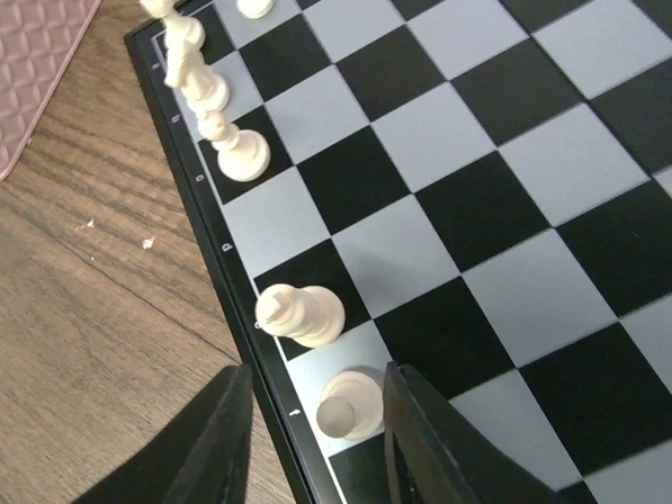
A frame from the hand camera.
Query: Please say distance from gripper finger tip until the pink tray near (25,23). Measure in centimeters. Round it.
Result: Looks like 22 cm.
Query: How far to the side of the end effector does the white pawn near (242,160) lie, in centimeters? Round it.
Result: 3 cm to the left to line up with the white pawn near (242,160).
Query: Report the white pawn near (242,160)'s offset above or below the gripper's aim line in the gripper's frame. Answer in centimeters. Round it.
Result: The TCP, moving up or down in the gripper frame to center on the white pawn near (242,160), needs to go 3 cm up.
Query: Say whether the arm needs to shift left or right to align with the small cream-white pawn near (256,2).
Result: Hmm, left.
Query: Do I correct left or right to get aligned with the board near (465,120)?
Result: Right!
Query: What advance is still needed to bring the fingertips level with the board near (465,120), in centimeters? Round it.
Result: About 8 cm, forward only.
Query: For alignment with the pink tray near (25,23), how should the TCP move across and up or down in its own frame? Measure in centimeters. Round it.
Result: The alignment correction needed for the pink tray near (25,23) in the gripper frame is 14 cm to the left and 7 cm up.
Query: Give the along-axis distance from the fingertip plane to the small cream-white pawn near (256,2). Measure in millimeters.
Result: That'd be 135 mm.
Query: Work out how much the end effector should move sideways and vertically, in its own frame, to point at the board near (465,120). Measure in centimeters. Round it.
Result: The sideways and vertical offset from the gripper's axis to the board near (465,120) is 5 cm to the right and 4 cm up.
